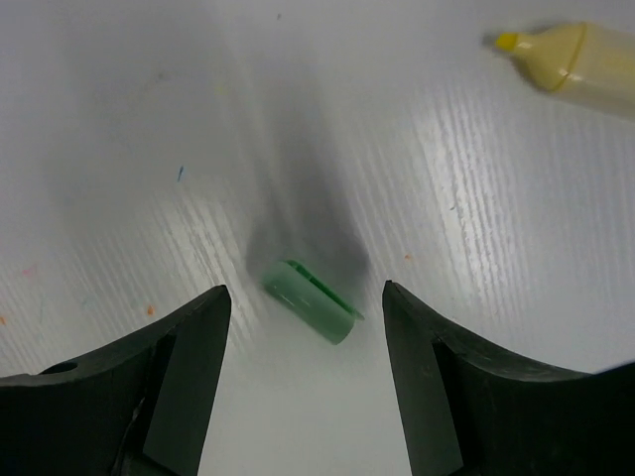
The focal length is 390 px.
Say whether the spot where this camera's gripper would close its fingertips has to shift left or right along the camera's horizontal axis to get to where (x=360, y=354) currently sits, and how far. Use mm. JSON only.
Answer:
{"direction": "right", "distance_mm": 24}

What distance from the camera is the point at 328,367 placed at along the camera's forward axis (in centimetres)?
18.3

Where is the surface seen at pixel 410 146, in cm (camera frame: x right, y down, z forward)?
(3.5, -3.7, 15.3)

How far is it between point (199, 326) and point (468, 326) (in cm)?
12.0

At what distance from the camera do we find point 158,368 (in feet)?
0.28

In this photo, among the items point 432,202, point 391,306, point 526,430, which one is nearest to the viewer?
point 526,430

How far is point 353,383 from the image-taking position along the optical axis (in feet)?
0.61

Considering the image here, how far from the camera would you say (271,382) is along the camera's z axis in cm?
18.7

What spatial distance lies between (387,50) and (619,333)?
0.525ft

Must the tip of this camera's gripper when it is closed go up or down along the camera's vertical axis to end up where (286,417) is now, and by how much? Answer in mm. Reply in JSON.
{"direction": "down", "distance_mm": 68}

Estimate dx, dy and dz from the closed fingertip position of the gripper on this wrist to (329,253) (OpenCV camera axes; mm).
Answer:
(10, -14, 17)

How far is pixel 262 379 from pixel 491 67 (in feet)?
0.54

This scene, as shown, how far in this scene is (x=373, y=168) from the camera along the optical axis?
0.510 feet

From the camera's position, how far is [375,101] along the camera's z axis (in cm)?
14.8

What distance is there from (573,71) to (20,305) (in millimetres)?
246

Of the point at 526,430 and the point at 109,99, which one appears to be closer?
the point at 526,430

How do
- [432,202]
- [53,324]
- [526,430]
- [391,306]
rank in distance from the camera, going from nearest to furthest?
[526,430] → [391,306] → [432,202] → [53,324]

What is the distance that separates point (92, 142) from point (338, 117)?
0.323 ft

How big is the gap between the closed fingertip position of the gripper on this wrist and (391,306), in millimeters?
34

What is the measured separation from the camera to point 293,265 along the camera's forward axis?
0.16 meters

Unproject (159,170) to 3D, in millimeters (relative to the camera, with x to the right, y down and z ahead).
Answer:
(-65, -29, 158)

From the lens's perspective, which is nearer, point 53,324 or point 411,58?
point 411,58

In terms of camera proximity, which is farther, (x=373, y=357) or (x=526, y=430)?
(x=373, y=357)

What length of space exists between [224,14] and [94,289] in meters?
0.13

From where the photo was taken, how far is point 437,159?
0.504ft

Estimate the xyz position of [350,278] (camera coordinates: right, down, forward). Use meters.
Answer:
(0.013, 0.016, 0.170)

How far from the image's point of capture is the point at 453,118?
5.87 inches
